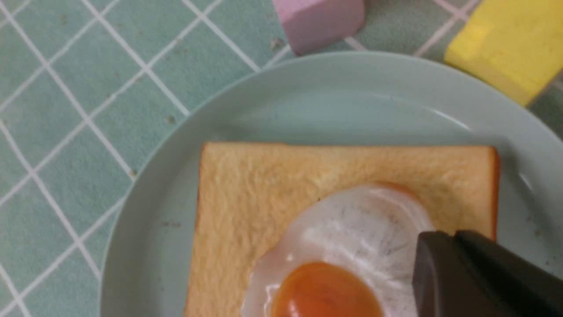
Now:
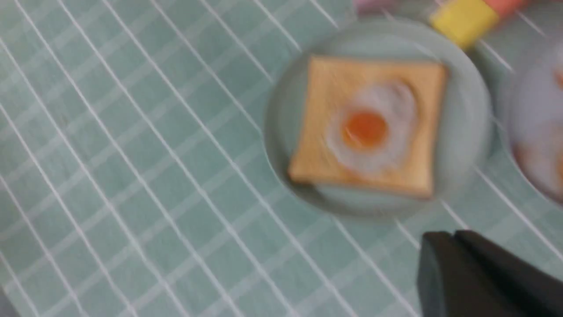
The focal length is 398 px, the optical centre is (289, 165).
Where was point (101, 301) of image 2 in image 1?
out of view
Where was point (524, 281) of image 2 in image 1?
on the gripper
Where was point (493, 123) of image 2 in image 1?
out of view
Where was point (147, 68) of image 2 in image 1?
out of view
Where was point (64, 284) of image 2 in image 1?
out of view
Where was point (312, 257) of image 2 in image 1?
out of view
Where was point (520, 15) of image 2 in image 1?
out of view
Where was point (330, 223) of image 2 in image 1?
out of view
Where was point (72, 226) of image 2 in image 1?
out of view
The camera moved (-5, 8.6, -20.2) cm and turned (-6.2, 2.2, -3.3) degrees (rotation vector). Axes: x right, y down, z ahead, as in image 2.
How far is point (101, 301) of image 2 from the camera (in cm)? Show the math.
Match in image 1: out of view, so can't triangulate
Estimated depth ≈ 38.6 cm
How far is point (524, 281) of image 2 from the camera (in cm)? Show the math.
Match in image 1: it moves with the camera, so can't triangulate
Estimated depth ≈ 8.4 cm
